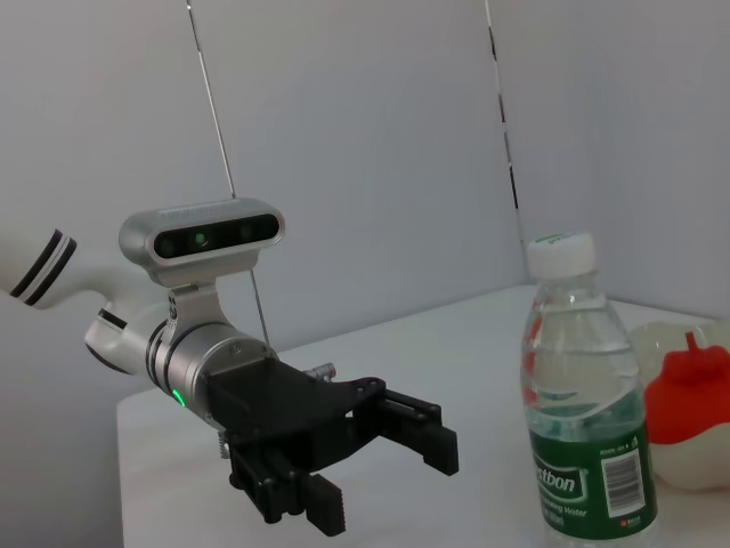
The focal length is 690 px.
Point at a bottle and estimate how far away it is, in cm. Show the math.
Location: (582, 387)
Edge pixels: (523, 400), (641, 386)
Size in pixels = √((641 - 523)² + (400 - 386)²) = 119 px
True size ≈ 5.8 cm
Distance from the camera = focal length · true size / size in pixels = 690 · 5.8 / 119 = 33.6 cm
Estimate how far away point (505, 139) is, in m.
0.991
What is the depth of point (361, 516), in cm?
46.6
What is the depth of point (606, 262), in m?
0.861
